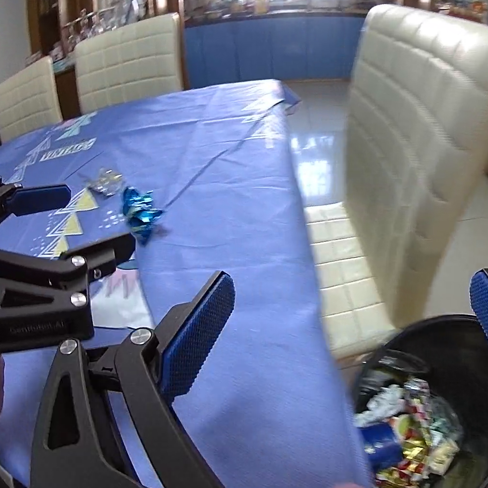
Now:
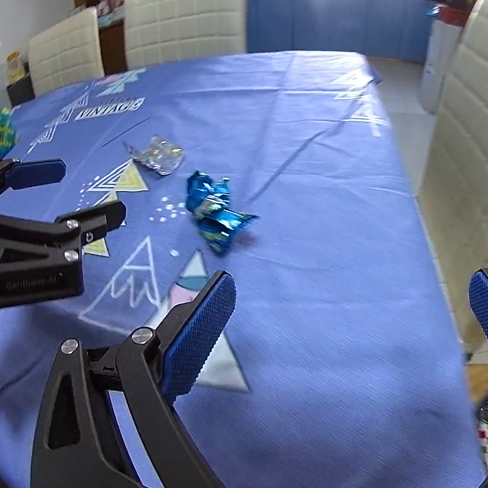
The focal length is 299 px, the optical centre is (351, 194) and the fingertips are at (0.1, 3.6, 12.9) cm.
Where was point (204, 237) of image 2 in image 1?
[133, 232]
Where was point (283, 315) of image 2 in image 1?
[183, 280]
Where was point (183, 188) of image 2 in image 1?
[122, 203]
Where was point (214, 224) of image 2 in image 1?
[137, 220]
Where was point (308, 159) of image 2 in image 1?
[211, 172]
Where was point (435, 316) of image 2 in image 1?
[292, 275]
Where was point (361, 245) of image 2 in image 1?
[241, 228]
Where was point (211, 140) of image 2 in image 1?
[144, 166]
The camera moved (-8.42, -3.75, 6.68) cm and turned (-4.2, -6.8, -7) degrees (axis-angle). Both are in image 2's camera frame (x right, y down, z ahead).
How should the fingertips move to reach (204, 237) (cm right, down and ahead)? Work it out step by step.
Same point in image 1: (133, 232)
Lens distortion: significant, but it mostly cancels in the depth
Corrected for the turn = (133, 232) rotated by (4.2, 6.8, 7) degrees = (182, 185)
Disparity in y = 185 - 237 = -52 px
Pixels from centre = 185 - 194 = -9 px
Depth = (focal length × move down - pixels from centre × move ahead) / disparity = (299 × (-3.75) - (-9) × 6.68) / (-52) = (-1121.25 - (-60.12)) / (-52) = -1061.13 / (-52) = 20.4 cm
Right of the camera ≈ -11.1 cm
Down from the camera ≈ 3.2 cm
Offset = (right, down, depth) - fingertips = (-11.1, 3.2, 20.4) - (0.1, 3.6, 12.9) = (-11.2, -0.4, 7.5) cm
Between the fingers? no
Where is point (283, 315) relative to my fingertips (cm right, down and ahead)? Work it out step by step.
Same point in image 1: (183, 280)
Lens distortion: significant, but it mostly cancels in the depth
Corrected for the turn = (183, 280) rotated by (4.2, 6.8, 7) degrees = (222, 235)
Disparity in y = 235 - 315 = -80 px
Pixels from centre = 235 - 194 = 41 px
Depth = (focal length × move down - pixels from centre × move ahead) / disparity = (299 × (-3.75) - 41 × 6.68) / (-80) = (-1121.25 - 273.88) / (-80) = -1395.13 / (-80) = 17.4 cm
Right of the camera ≈ -4.3 cm
Down from the camera ≈ 7.6 cm
Offset = (right, down, depth) - fingertips = (-4.3, 7.6, 17.4) - (0.1, 3.6, 12.9) = (-4.4, 4.0, 4.5) cm
Between the fingers? no
